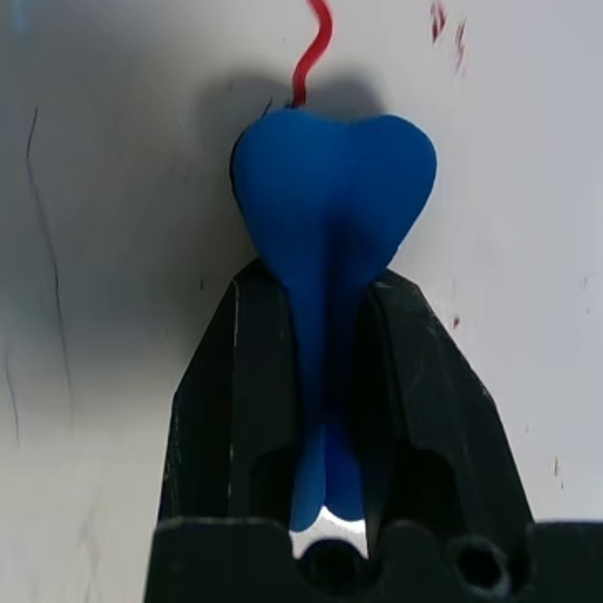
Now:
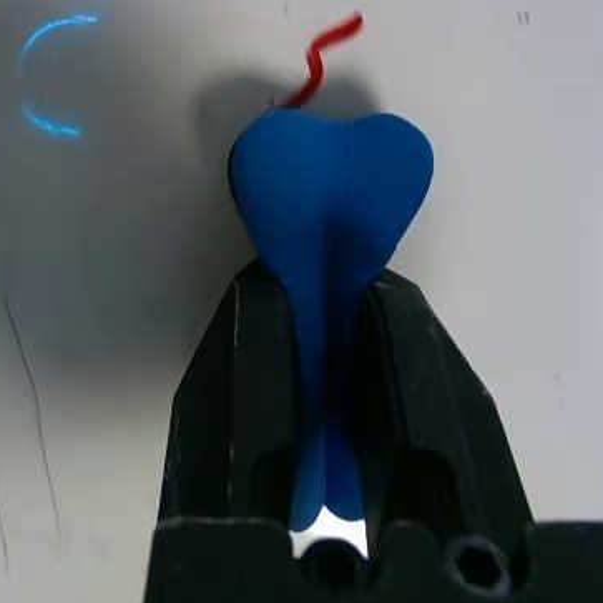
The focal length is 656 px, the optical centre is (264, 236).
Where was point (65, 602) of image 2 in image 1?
[65, 456]
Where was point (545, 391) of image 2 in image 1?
[574, 252]
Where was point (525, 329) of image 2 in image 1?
[557, 183]
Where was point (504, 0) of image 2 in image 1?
out of view
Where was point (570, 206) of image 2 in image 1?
out of view
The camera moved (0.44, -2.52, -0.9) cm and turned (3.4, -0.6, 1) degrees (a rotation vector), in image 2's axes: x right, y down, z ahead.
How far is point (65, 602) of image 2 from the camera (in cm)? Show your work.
Same point in image 1: (65, 456)
Lens distortion: small
With the camera's turn undone = (65, 456) rotated by (-3.4, 0.6, -1) degrees = (72, 503)
Parallax in y = 503 - 602 = -99 px
Pixels from centre = 503 - 236 = 267 px
Depth = (focal length * move down - pixels from centre * move ahead) / parallax = (656 * (-2.52) - 267 * (-0.9)) / (-99) = (-1653.12 - (-240.3)) / (-99) = -1412.82 / (-99) = 14.3 cm
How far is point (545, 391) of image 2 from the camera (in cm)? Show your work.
Same point in image 1: (574, 252)
Lens distortion: small
With the camera's turn undone = (574, 252) rotated by (-3.4, 0.6, -1) degrees = (584, 286)
Parallax in y = 286 - 391 = -105 px
Pixels from centre = 286 - 236 = 50 px
Depth = (focal length * move down - pixels from centre * move ahead) / parallax = (656 * (-2.52) - 50 * (-0.9)) / (-105) = (-1653.12 - (-45)) / (-105) = -1608.12 / (-105) = 15.3 cm
